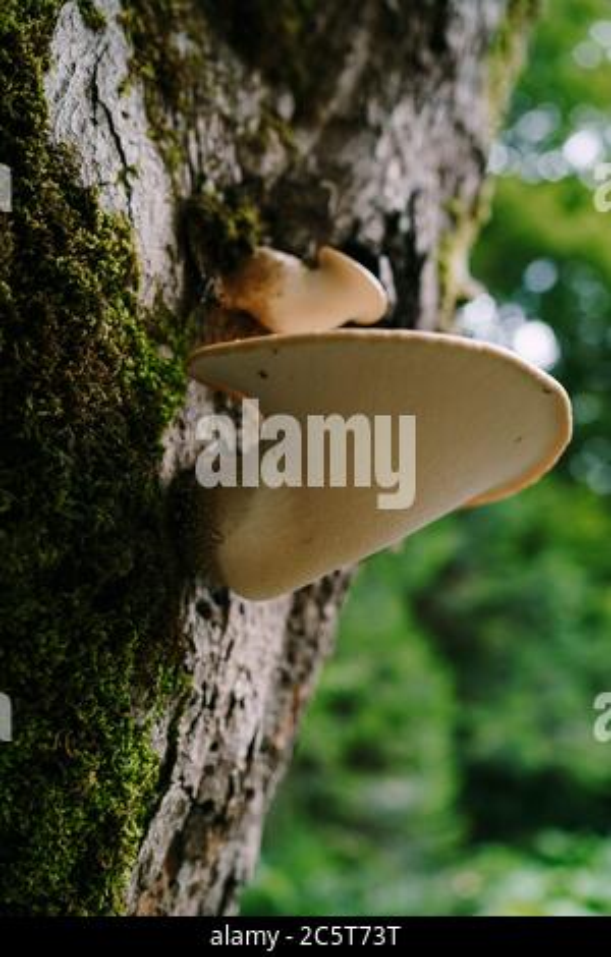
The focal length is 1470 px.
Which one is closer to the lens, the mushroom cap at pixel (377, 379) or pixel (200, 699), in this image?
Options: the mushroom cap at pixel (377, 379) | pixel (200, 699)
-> the mushroom cap at pixel (377, 379)
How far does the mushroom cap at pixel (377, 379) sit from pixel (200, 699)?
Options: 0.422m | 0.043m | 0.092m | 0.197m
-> 0.197m
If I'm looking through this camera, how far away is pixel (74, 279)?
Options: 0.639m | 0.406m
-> 0.639m
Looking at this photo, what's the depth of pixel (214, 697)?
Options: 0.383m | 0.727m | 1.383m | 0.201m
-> 0.727m
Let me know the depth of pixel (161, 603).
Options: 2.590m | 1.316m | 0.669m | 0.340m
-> 0.669m
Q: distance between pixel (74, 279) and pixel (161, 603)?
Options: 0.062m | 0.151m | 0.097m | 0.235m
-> 0.151m
